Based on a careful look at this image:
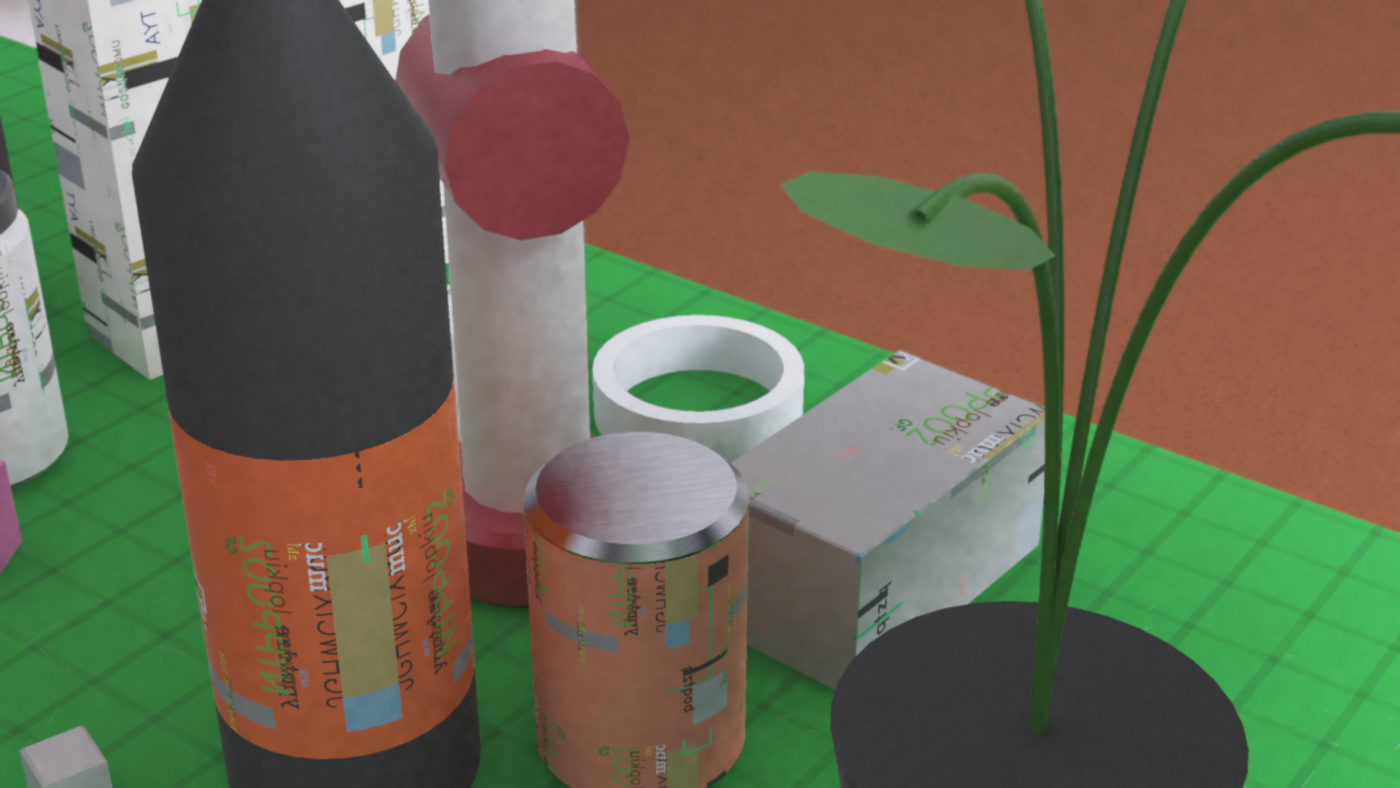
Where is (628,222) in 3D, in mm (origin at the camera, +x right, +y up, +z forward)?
(-89, 214, 2530)

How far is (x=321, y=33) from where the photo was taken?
0.559 m

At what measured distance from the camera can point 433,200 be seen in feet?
1.942

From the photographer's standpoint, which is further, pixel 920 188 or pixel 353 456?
pixel 353 456

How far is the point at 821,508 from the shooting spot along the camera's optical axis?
28.84 inches

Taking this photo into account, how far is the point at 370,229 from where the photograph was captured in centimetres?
56.8

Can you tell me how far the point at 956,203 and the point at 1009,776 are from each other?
224mm

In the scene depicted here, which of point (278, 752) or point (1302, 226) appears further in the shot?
point (1302, 226)

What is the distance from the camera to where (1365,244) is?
8.140 ft

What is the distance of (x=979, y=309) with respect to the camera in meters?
2.339

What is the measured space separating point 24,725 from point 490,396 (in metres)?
0.205

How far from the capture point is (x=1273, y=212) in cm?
255.6

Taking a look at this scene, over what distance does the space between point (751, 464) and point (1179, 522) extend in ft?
0.652

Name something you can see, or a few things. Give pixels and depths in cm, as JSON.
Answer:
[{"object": "box", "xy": [886, 510], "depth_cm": 73.2}]

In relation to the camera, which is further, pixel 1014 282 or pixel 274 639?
pixel 1014 282

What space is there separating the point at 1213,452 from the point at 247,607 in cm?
159.8

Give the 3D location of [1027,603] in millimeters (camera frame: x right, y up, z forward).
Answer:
(100, -64, 620)

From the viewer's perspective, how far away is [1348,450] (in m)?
2.084
